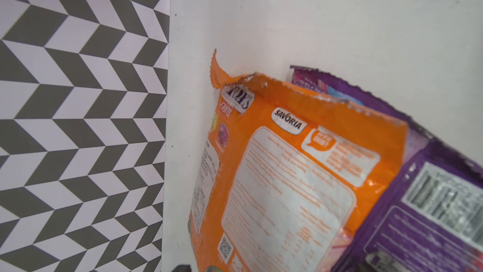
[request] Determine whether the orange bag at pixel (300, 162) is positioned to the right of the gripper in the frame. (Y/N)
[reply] Y
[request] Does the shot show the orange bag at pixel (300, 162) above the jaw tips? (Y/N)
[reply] Y.
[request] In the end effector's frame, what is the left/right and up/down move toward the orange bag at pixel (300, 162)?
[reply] Shift 16 mm to the right and 42 mm up.
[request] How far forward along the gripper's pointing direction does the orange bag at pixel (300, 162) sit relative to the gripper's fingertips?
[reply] Close to 13 mm.
